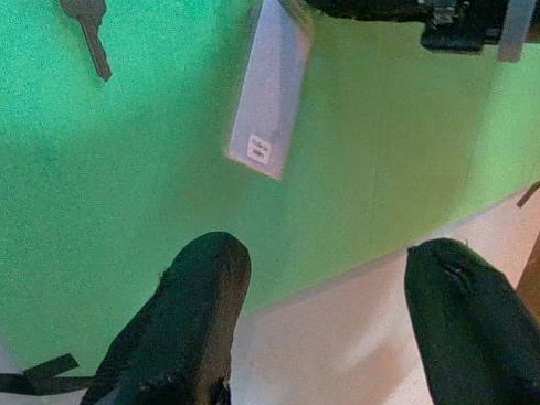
Input: What distance separates the spot at pixel [73, 17] from the camera?
Output: Approx. 20.6 cm.
Input: What's the distance from my viewpoint to the spot at pixel [426, 317]?
Output: Approx. 8.5 cm.
Input: Tell me: the spot at pixel [215, 255] or the spot at pixel [308, 300], which is nearer the camera?
Output: The spot at pixel [215, 255].
Input: What's the depth to the spot at pixel [202, 322]?
Output: Approx. 6.9 cm.
Input: distance camera the spot at pixel [270, 156]
Output: Approx. 30.3 cm.
Input: What's the distance between the spot at pixel [201, 130] and the spot at pixel [270, 156]?
Output: Approx. 5.3 cm.
Input: What's the camera depth reading for the spot at pixel [201, 130]?
Output: Approx. 27.1 cm.
